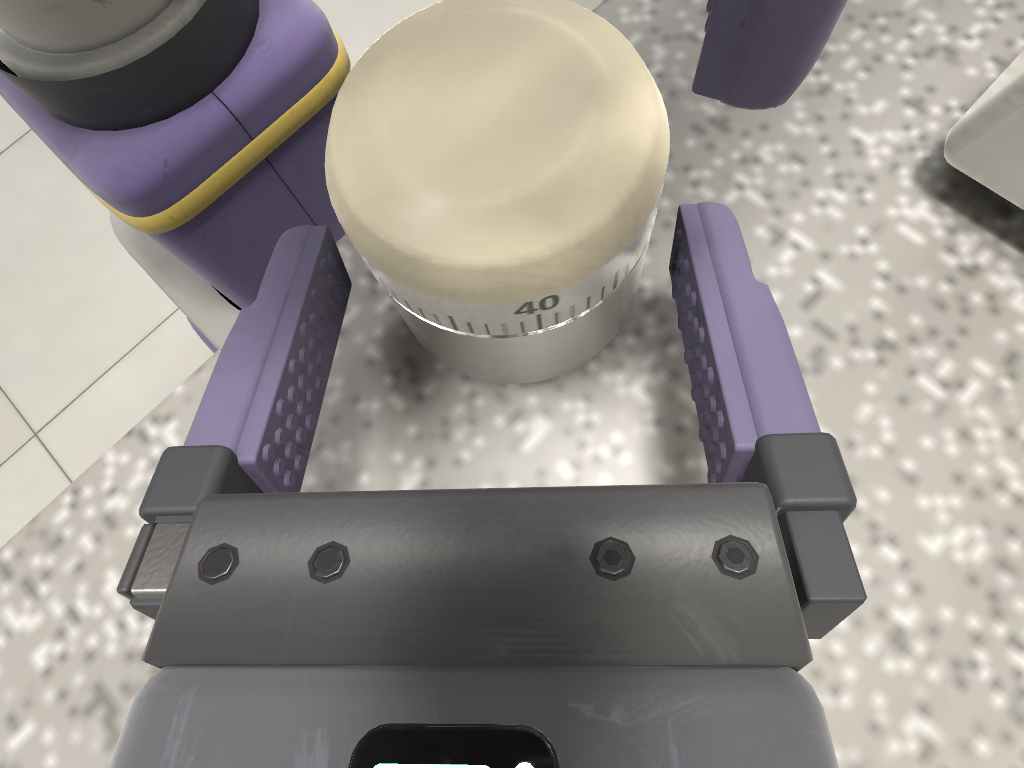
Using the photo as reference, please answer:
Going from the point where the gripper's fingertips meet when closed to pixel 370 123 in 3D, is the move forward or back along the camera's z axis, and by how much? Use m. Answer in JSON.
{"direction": "back", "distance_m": 0.026}

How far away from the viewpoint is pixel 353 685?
0.060 meters

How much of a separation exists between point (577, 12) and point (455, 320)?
2.27 inches

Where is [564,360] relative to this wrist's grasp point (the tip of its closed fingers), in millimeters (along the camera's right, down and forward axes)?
(14, 23, 10)

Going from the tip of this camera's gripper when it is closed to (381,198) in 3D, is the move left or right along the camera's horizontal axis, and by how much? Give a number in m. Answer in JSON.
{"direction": "left", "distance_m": 0.019}

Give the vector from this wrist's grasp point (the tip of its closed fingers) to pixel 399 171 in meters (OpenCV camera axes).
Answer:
(-0.016, -0.005, -0.030)

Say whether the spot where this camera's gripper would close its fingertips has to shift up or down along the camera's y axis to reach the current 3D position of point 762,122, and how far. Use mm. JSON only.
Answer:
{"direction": "up", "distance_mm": 42}

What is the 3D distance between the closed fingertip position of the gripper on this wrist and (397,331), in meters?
0.044

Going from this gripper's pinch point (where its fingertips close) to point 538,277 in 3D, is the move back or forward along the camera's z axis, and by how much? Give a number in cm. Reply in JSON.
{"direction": "back", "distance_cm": 2.9}

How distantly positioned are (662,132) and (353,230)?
2.15 inches

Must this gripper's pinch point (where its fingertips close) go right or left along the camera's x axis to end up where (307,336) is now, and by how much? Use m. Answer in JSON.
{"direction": "left", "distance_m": 0.035}

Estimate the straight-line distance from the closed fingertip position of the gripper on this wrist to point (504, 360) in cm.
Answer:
2.4

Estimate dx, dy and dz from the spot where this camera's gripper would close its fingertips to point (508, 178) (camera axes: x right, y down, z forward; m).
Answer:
(0.001, -0.003, -0.032)

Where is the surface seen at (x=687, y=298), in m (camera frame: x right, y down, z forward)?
(0.032, -0.016, 0.111)

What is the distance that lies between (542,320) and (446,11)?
0.057m

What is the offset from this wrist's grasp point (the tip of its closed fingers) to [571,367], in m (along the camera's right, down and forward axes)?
(0.016, 0.025, 0.017)

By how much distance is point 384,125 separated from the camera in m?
0.100

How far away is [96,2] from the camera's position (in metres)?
0.237

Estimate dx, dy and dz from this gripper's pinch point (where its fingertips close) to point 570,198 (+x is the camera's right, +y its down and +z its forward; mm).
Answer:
(11, 0, -32)

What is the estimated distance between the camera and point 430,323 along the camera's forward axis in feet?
0.393
